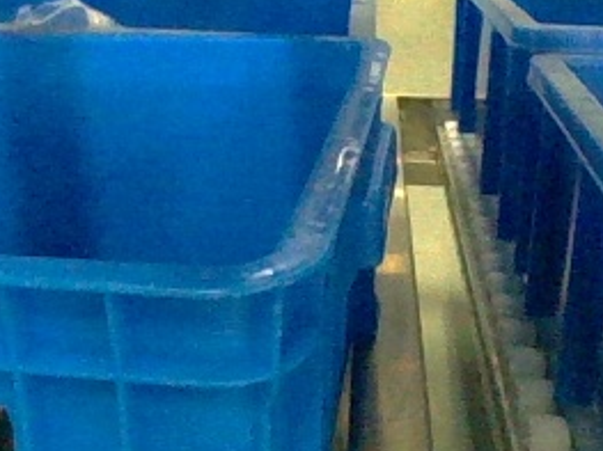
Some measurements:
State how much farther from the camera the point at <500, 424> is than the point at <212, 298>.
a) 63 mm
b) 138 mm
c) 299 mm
c) 299 mm

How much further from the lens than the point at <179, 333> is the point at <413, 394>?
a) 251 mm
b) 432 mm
a) 251 mm

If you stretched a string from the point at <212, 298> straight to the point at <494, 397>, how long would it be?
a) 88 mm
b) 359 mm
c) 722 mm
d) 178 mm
b) 359 mm

